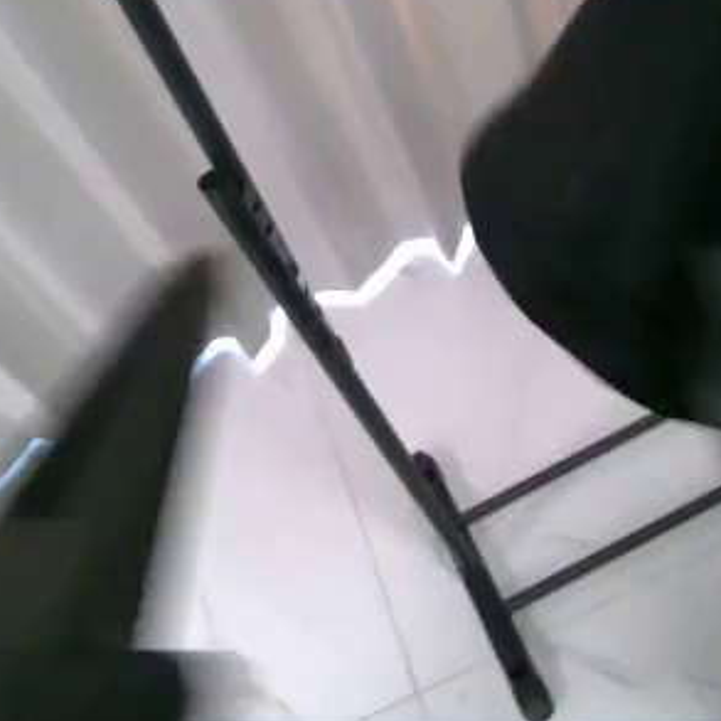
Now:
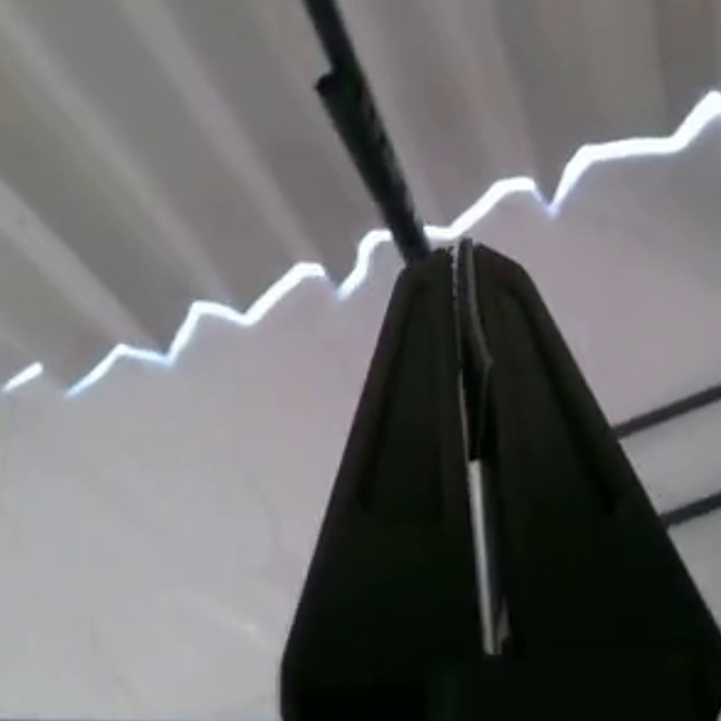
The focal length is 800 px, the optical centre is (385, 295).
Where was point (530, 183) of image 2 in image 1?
[433, 243]
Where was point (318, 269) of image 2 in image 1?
[232, 344]
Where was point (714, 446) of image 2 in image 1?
[627, 483]
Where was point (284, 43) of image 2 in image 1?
[179, 129]
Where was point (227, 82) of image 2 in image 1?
[126, 171]
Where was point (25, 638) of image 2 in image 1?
out of view
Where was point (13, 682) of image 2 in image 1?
out of view
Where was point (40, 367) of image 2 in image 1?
out of view
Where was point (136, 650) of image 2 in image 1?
out of view
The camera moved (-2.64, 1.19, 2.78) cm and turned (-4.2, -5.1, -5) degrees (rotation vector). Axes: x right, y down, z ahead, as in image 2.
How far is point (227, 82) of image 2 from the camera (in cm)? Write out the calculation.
Match in image 1: (126, 171)
Lens distortion: small
With the camera's turn undone = (126, 171) rotated by (4.2, 5.1, 5) degrees = (213, 95)
Disparity in x = 213 - 227 = -14 px
Pixels from centre = 213 - 385 = -172 px
Depth = (focal length · move right - pixels from centre · move ahead) / disparity = (800 · (-2.64) - (-172) · 2.78) / (-14) = (-2112 - (-478.16)) / (-14) = -1633.84 / (-14) = 116.7 cm
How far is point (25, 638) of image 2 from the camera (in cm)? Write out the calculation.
Match in image 1: out of view, so can't triangulate
Depth ≈ 121.1 cm
